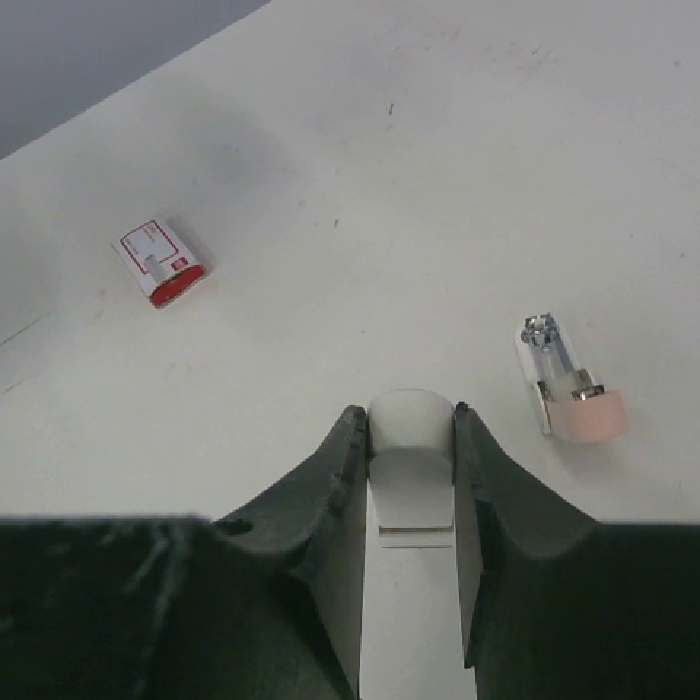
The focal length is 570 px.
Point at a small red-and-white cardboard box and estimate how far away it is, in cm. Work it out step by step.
Location: (152, 251)
Edge pixels: (135, 277), (183, 242)
Size in pixels = √((183 − 135)² + (277 − 242)²) = 59 px
Actual size ≈ 3.7 cm
Distance from the camera = focal length × actual size ÷ size in pixels = 570 × 3.7 ÷ 59 = 35.7 cm
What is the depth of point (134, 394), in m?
0.329
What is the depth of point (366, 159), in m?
0.394
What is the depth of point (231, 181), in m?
0.409
